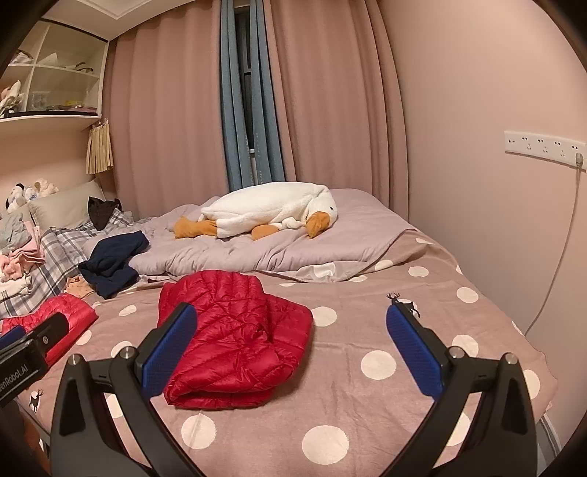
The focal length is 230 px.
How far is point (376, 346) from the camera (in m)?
0.376
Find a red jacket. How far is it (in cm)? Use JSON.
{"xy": [249, 342], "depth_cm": 31.4}
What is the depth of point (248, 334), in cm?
32.0
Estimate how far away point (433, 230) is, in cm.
119.3
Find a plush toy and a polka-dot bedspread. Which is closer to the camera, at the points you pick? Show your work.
Plush toy: pixel (266, 209), depth ≈ 83.0 cm
Polka-dot bedspread: pixel (351, 404), depth ≈ 27.2 cm
Compare the depths: 27.2 < 83.0
Answer: polka-dot bedspread
